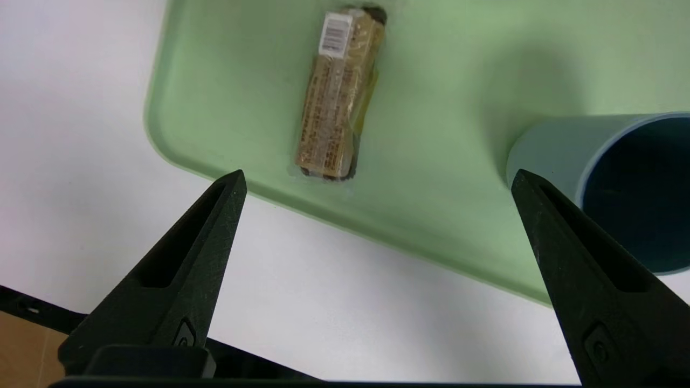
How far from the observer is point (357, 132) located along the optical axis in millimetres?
239

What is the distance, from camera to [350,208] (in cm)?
26.8

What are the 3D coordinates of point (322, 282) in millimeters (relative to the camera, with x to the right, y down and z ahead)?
(-21, 70, 284)

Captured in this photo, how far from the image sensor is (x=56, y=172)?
28.2 cm

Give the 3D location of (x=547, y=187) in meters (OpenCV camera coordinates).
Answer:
(0.060, -0.003, 0.104)

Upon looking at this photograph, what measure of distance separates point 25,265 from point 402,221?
328 mm

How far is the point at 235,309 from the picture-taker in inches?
11.63

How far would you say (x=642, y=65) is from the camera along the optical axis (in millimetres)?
231

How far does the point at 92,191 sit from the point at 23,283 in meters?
0.115

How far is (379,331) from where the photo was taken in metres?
0.290

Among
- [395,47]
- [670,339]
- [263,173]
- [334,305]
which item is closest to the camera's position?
[670,339]

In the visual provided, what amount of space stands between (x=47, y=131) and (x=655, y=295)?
0.370 metres

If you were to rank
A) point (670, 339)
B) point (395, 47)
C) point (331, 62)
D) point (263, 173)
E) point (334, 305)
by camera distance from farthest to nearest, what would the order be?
point (334, 305) > point (263, 173) > point (395, 47) > point (331, 62) > point (670, 339)

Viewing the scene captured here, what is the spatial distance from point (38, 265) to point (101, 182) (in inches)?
4.04

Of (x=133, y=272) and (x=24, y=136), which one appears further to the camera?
(x=24, y=136)

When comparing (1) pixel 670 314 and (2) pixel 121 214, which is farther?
(2) pixel 121 214

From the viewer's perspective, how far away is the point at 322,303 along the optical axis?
28.8cm

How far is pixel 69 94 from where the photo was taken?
0.267 m

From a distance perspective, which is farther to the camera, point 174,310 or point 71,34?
point 71,34

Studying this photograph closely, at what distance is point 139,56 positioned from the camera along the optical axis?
257 mm

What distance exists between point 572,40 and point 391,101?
0.413ft

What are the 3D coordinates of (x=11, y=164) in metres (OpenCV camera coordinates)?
(-0.274, -0.026, 0.283)

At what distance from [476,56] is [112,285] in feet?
1.134
